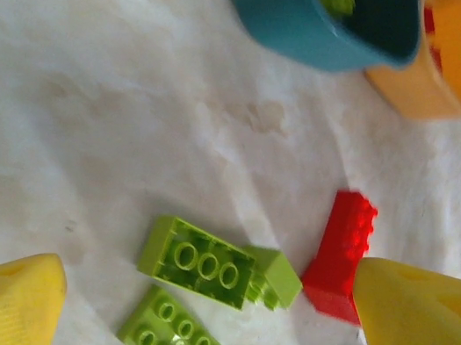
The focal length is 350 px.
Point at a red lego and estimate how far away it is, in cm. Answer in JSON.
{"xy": [328, 278], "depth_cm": 24.6}
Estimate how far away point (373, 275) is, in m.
0.084
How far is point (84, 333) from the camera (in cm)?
16.6
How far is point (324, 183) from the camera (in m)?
0.290
